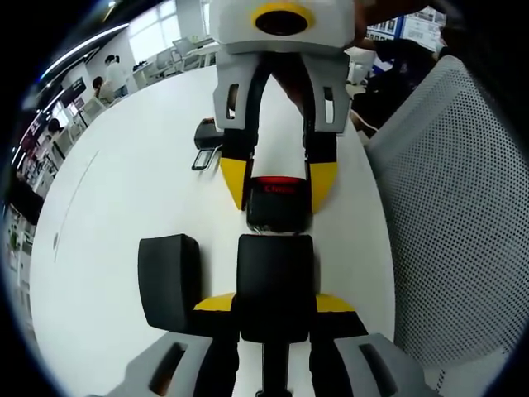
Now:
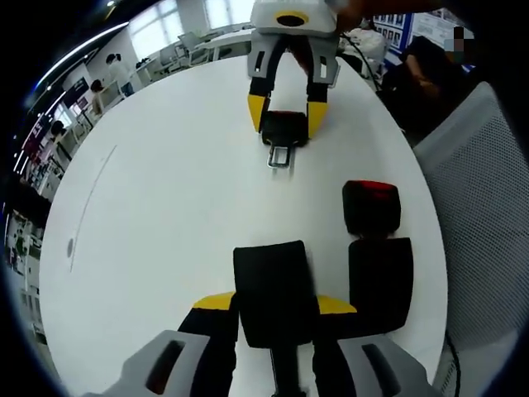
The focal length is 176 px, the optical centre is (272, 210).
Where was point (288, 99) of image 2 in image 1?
hidden
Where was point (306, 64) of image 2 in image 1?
moved
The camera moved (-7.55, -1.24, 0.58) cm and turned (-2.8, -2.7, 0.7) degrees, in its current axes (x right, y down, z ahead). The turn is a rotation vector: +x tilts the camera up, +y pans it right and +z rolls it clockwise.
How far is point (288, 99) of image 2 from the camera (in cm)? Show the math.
Same point in image 1: hidden, so can't triangulate
Depth by eye ≈ 24.6 cm
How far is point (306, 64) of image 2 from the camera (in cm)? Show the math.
Same point in image 1: it moved, so can't triangulate
Depth by eye ≈ 15.6 cm
